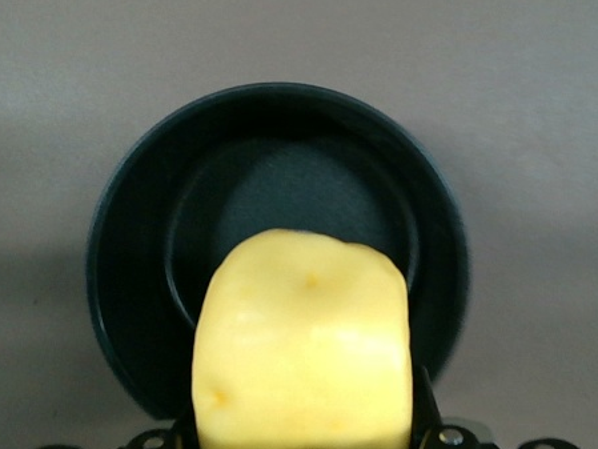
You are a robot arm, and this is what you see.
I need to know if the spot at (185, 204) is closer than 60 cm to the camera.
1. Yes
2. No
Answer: 1
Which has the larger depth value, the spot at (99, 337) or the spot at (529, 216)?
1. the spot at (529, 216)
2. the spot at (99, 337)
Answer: 1
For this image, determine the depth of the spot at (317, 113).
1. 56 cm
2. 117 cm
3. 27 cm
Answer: 3
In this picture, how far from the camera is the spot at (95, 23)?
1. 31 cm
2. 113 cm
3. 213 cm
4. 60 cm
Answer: 1
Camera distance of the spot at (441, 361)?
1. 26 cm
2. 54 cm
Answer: 1
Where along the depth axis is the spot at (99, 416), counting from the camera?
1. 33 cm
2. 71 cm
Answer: 1
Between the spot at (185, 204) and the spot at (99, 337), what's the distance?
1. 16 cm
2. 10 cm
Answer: 2
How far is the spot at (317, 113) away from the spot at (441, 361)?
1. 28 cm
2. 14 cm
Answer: 2
